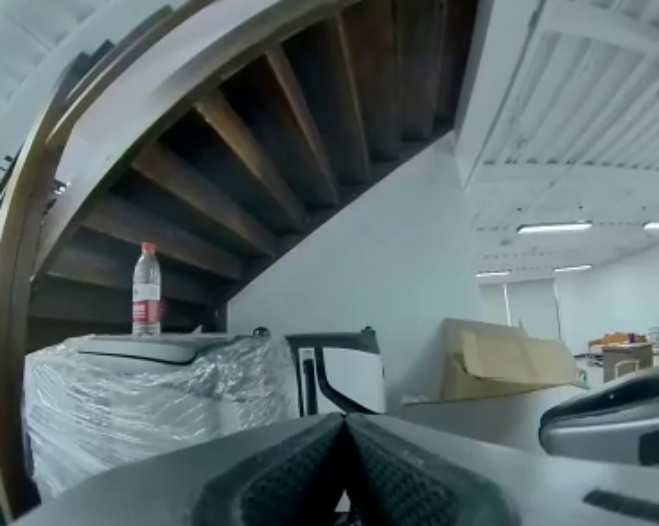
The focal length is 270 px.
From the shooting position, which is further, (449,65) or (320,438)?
(449,65)

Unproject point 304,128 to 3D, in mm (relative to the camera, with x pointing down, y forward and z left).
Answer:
(-577, 1105, 109)

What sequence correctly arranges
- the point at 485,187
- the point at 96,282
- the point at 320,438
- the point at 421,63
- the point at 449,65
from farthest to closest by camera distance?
the point at 485,187 > the point at 449,65 > the point at 421,63 > the point at 96,282 > the point at 320,438

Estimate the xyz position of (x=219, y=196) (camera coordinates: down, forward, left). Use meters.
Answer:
(-0.318, 1.228, 0.515)

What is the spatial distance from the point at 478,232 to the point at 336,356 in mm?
3754

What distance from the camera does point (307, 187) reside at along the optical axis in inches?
61.73

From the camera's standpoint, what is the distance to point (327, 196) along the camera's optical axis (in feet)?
5.543

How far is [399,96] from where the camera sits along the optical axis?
50.13 inches

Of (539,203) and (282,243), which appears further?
(539,203)

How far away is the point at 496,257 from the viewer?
434.3 cm

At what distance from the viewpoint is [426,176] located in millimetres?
1809

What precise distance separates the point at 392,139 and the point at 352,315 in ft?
3.739

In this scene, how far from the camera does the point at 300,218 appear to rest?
173.9cm

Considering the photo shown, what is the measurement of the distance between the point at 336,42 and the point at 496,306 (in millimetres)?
5516

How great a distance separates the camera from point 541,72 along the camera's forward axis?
132.4cm

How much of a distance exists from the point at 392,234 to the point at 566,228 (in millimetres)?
3435

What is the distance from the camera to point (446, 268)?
168.3 cm

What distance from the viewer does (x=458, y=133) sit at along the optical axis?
67.92 inches

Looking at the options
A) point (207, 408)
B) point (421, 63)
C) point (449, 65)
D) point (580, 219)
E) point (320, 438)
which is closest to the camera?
point (320, 438)

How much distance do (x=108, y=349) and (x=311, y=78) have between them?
1138 millimetres

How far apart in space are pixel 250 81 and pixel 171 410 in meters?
0.985

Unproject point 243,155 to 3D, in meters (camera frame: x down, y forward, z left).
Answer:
(-0.431, 1.030, 0.342)

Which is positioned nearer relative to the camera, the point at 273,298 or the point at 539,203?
the point at 273,298
